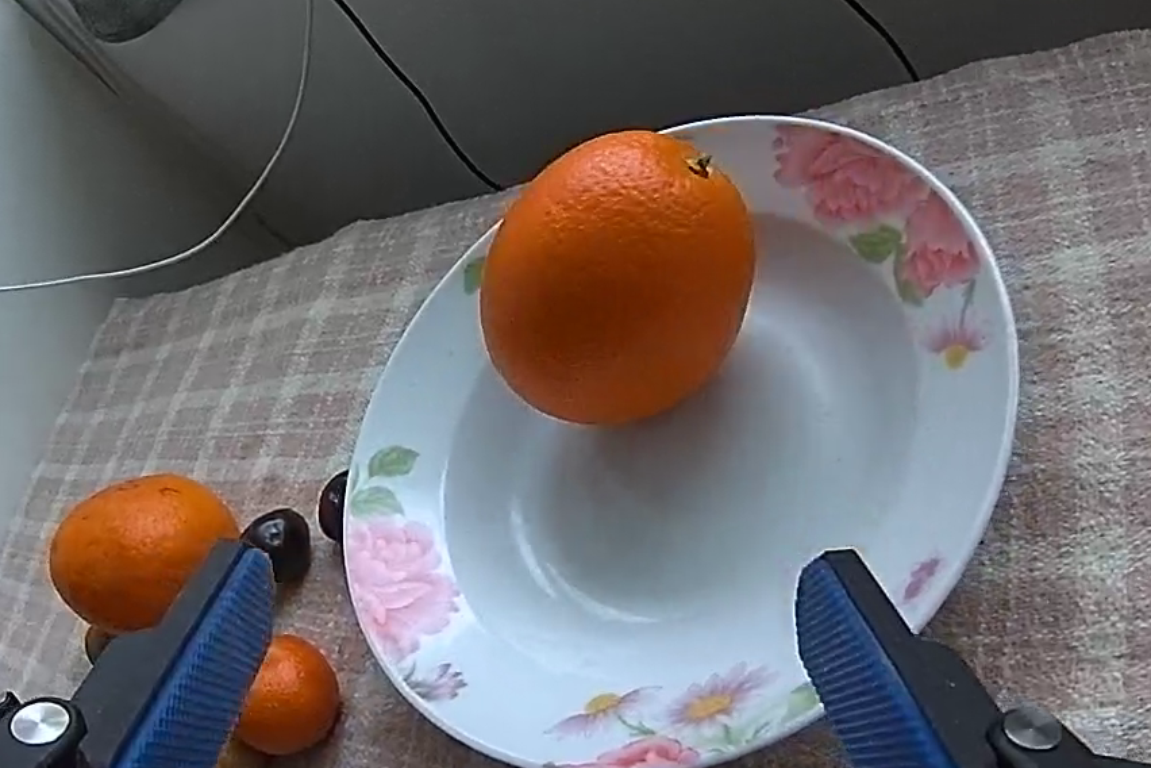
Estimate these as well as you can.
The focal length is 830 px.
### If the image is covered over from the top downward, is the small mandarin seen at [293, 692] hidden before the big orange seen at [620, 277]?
No

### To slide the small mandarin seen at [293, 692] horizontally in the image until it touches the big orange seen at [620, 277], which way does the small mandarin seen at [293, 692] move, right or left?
Right

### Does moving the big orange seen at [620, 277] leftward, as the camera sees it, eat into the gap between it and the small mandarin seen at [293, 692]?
Yes

